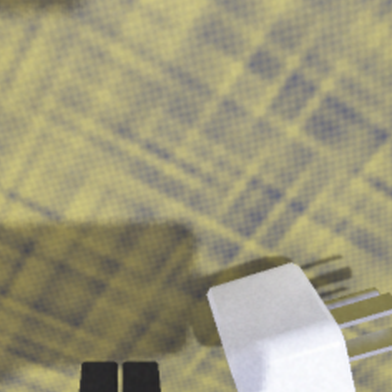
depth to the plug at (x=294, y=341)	4.9 inches
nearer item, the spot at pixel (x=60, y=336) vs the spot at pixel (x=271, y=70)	the spot at pixel (x=271, y=70)
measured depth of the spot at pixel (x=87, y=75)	4.8 inches
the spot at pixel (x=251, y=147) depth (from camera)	5.4 inches
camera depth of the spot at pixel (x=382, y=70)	5.3 inches
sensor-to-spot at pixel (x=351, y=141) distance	5.6 inches
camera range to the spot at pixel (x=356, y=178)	5.8 inches
